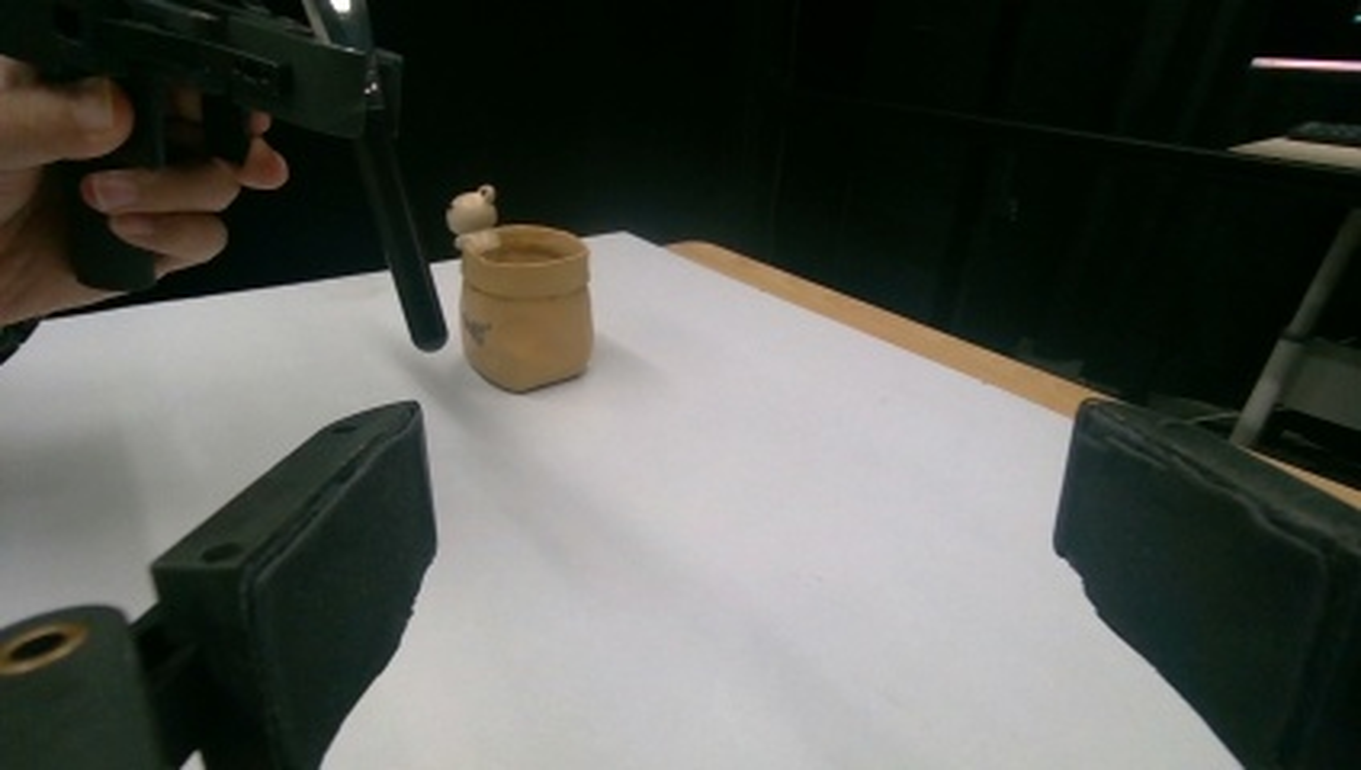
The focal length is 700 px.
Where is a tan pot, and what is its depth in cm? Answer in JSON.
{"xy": [553, 328], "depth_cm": 39.1}
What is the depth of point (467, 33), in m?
0.98
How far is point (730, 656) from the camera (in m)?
0.24
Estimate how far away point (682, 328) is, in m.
0.50
